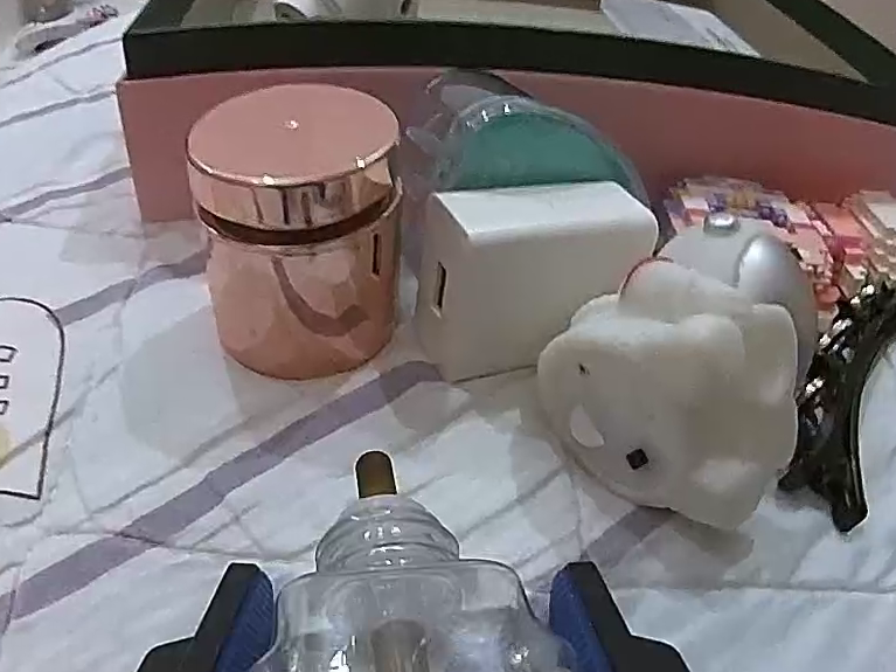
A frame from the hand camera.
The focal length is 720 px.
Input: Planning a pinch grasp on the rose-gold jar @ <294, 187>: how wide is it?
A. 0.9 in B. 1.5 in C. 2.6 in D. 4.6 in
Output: B
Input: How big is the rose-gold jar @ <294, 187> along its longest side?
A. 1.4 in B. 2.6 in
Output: B
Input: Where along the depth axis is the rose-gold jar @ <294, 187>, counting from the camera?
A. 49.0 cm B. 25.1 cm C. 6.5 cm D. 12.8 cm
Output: D
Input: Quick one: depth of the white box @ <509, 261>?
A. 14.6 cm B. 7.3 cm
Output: A
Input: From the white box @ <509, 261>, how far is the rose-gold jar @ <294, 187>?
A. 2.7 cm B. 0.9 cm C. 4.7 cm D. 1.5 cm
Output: C
